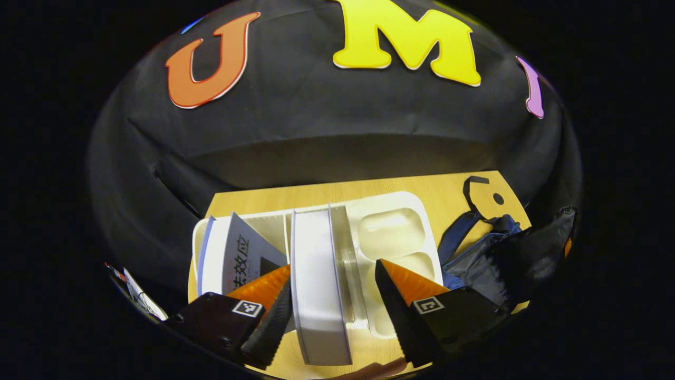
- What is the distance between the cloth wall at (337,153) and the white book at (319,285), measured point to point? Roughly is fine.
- The distance is about 33 cm.
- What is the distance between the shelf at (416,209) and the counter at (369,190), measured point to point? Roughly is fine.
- The distance is about 25 cm.
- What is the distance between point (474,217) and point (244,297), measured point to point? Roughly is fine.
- The distance is about 49 cm.
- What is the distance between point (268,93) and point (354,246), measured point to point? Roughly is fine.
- The distance is about 34 cm.
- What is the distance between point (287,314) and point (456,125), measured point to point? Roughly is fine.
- The distance is about 48 cm.
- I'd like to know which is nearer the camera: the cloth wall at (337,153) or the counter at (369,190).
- It's the cloth wall.
